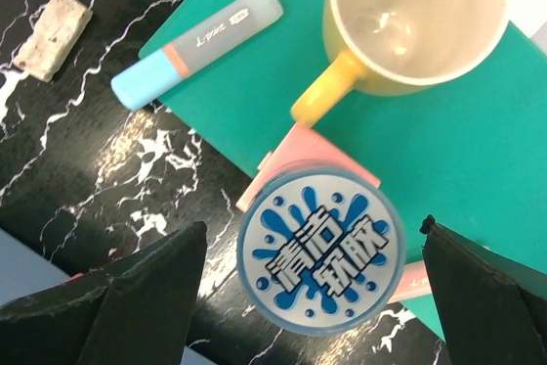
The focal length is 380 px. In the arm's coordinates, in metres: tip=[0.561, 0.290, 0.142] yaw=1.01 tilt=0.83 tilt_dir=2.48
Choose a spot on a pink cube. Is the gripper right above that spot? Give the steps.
Pink cube: pixel (294, 151)
Going straight down, the gripper lands at: (311, 230)
Gap right in the picture ≈ -0.003 m
Gap up in the picture ≈ 0.033 m
Picture right, in the arm's axes = (cos(yaw), sin(yaw)) = (cos(1.01), sin(1.01)) = (0.532, 0.847)
Picture up, in the arm's axes = (-sin(yaw), cos(yaw)) = (-0.847, 0.532)
Move = gap right × picture right + gap up × picture up = -0.003 × (0.532, 0.847) + 0.033 × (-0.847, 0.532) = (-0.030, 0.015) m
Target = tip + move = (0.561, 0.290) + (-0.030, 0.015) = (0.531, 0.305) m
Distance to move = √((-0.030)² + 0.015²) = 0.034 m
Lined up (within 0.02 m)? 0.034 ≥ 0.02, so no
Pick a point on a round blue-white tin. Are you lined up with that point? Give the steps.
Round blue-white tin: pixel (321, 248)
Going straight down, the gripper lands at: (311, 230)
Gap right in the picture ≈ 0.003 m
Gap up in the picture ≈ -0.005 m
Picture right, in the arm's axes = (cos(yaw), sin(yaw)) = (cos(1.01), sin(1.01)) = (0.532, 0.847)
Picture up, in the arm's axes = (-sin(yaw), cos(yaw)) = (-0.847, 0.532)
Move = gap right × picture right + gap up × picture up = 0.003 × (0.532, 0.847) + (-0.005) × (-0.847, 0.532) = (0.006, 0.000) m
Target = tip + move = (0.561, 0.290) + (0.006, 0.000) = (0.567, 0.290) m
Distance to move = √(0.006² + 0.000²) = 0.006 m
Lined up (within 0.02 m)? 0.006 < 0.02, so yes
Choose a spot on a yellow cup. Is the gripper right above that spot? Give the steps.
Yellow cup: pixel (420, 10)
Going straight down, the gripper lands at: (311, 230)
Gap right in the picture ≈ 0.076 m
Gap up in the picture ≈ 0.119 m
Picture right, in the arm's axes = (cos(yaw), sin(yaw)) = (cos(1.01), sin(1.01)) = (0.532, 0.847)
Picture up, in the arm's axes = (-sin(yaw), cos(yaw)) = (-0.847, 0.532)
Move = gap right × picture right + gap up × picture up = 0.076 × (0.532, 0.847) + 0.119 × (-0.847, 0.532) = (-0.060, 0.128) m
Target = tip + move = (0.561, 0.290) + (-0.060, 0.128) = (0.501, 0.418) m
Distance to move = √((-0.060)² + 0.128²) = 0.141 m
Lined up (within 0.02 m)? 0.141 ≥ 0.02, so no
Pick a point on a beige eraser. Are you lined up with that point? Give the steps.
Beige eraser: pixel (54, 34)
Going straight down, the gripper lands at: (311, 230)
Gap right in the picture ≈ -0.151 m
Gap up in the picture ≈ 0.108 m
Picture right, in the arm's axes = (cos(yaw), sin(yaw)) = (cos(1.01), sin(1.01)) = (0.532, 0.847)
Picture up, in the arm's axes = (-sin(yaw), cos(yaw)) = (-0.847, 0.532)
Move = gap right × picture right + gap up × picture up = -0.151 × (0.532, 0.847) + 0.108 × (-0.847, 0.532) = (-0.172, -0.070) m
Target = tip + move = (0.561, 0.290) + (-0.172, -0.070) = (0.389, 0.220) m
Distance to move = √((-0.172)² + (-0.070)²) = 0.186 m
Lined up (within 0.02 m)? 0.186 ≥ 0.02, so no
